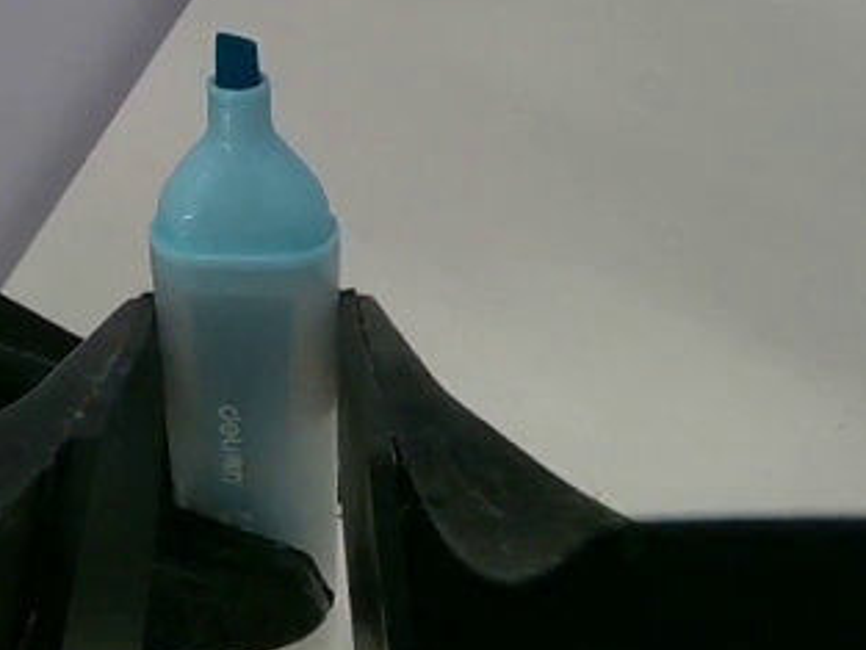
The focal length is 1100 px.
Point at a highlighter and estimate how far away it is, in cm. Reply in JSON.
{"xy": [244, 316], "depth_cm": 13.6}
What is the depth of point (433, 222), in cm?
46.1
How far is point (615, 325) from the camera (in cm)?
39.2
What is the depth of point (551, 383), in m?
0.398
